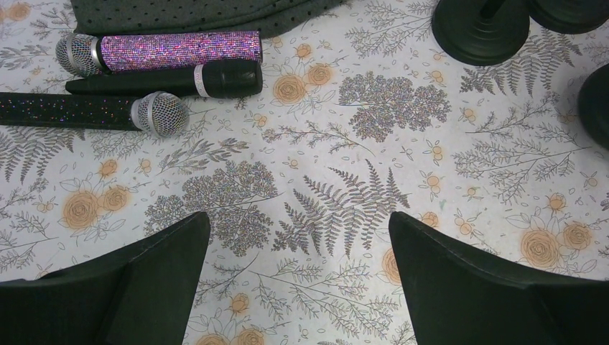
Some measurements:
* **lateral correction for the purple glitter microphone at (92, 55):** left
* **gripper lateral delta to the black microphone at (227, 78) (cm):** left 8.4
* **the dark grey cloth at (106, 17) lateral offset from the gripper axis (cm):** left 24.0
